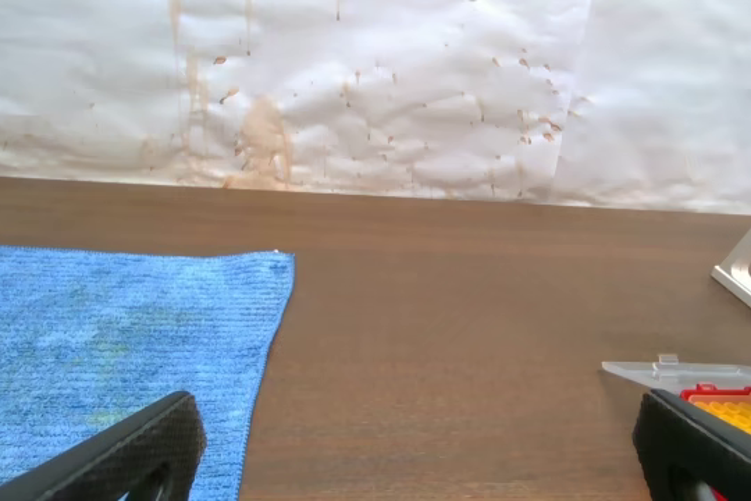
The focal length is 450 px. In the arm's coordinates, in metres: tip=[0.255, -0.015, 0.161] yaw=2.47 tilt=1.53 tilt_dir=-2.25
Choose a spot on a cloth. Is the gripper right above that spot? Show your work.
Cloth: at (109, 329)
Spot straight below the gripper: below the image
Error right in the image ≈ -0.230 m
Error up in the image ≈ 0.193 m
Image right, in the arm's axes = (cos(yaw), sin(yaw)) = (cos(2.47), sin(2.47)) = (-0.783, 0.622)
Image up, in the arm's axes = (-sin(yaw), cos(yaw)) = (-0.622, -0.783)
Move = error right × image right + error up × image up = -0.230 × (-0.783, 0.622) + 0.193 × (-0.622, -0.783) = (0.060, -0.294) m
New position = tip + move = (0.255, -0.015) + (0.060, -0.294) = (0.315, -0.309) m
Length of the move = √(0.060² + (-0.294)²) = 0.300 m
Lined up (within 0.02 m)? 0.300 ≥ 0.02, so no
